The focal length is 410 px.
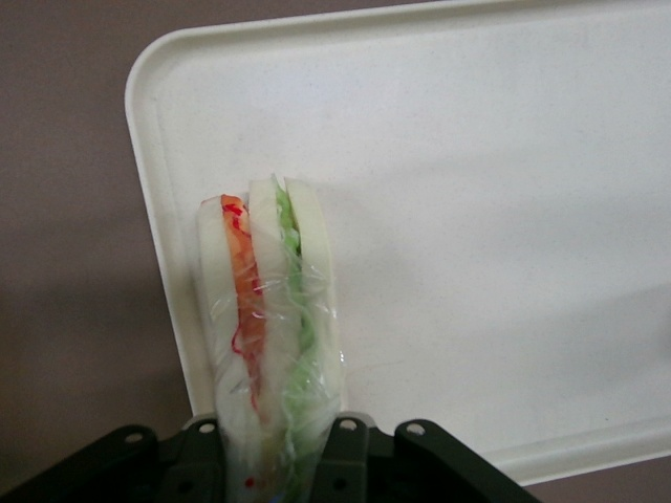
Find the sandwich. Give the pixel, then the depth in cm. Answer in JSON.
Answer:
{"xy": [271, 314], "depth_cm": 13.2}

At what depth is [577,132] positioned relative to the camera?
8.54 inches

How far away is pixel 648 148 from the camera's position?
22.2cm

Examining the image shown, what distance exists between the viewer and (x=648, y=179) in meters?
0.23

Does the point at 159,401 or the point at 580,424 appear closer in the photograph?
the point at 159,401

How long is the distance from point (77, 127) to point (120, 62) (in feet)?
0.12

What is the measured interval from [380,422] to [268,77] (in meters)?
0.20

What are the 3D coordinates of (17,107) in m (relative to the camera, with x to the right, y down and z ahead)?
(-0.151, -0.070, 0.190)

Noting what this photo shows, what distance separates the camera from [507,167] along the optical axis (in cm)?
21.6

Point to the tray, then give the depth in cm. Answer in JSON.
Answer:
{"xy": [493, 209], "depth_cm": 21.9}

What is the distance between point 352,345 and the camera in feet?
0.73

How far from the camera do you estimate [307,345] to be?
0.13 metres

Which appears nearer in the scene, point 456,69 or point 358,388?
point 456,69

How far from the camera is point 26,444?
21.6cm

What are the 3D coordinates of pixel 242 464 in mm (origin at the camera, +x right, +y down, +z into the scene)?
(-25, 54, 106)

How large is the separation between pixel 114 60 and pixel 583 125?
240 millimetres

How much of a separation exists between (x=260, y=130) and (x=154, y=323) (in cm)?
11.4

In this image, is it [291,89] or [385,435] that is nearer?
[385,435]

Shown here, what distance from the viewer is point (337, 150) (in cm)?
20.5
